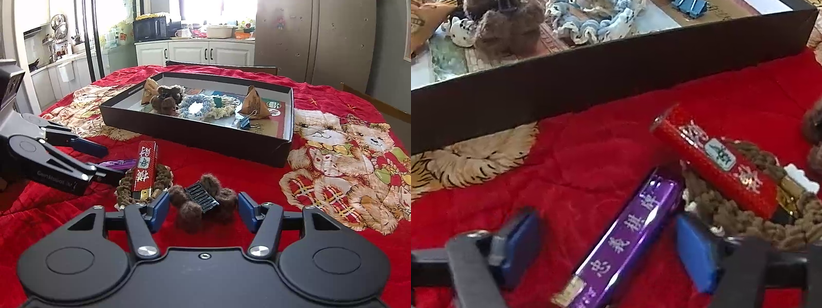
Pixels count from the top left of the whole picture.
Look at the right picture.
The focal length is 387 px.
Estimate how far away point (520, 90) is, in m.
0.19
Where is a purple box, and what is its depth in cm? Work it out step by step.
Location: (623, 243)
Edges: (605, 232), (640, 259)
Span in the image = √((640 − 605)² + (259 − 232)²) = 44 px
Real span ≈ 1.8 cm
Distance from the camera = focal length × real span ÷ span in the image = 387 × 1.8 ÷ 44 = 15.8 cm
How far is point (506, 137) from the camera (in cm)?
19.8
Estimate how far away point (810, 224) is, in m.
0.15
